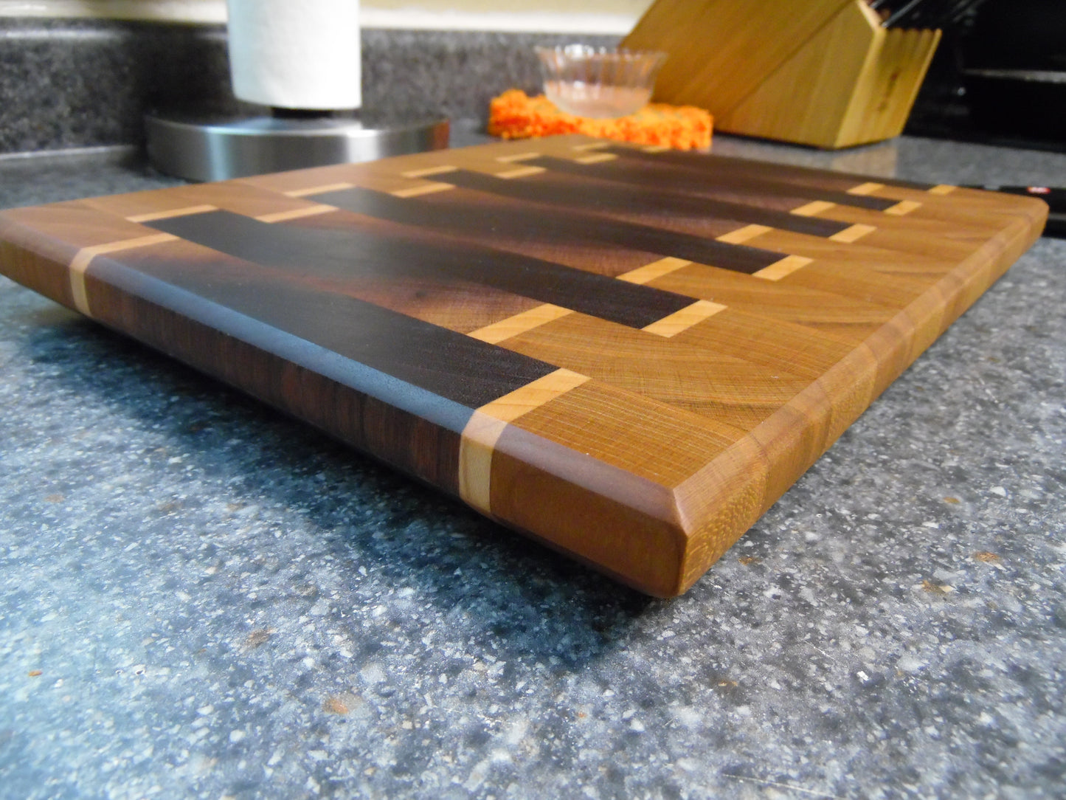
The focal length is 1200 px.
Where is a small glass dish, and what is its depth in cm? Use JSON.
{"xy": [598, 79], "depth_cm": 79.4}
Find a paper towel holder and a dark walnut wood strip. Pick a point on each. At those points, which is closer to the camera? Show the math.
Paper towel holder: at (279, 141), depth ≈ 60.7 cm
Dark walnut wood strip: at (419, 263), depth ≈ 42.6 cm
Comparison: 42.6 < 60.7
Closer: dark walnut wood strip
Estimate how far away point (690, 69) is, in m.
0.889
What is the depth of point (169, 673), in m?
0.320
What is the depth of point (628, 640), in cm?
33.4
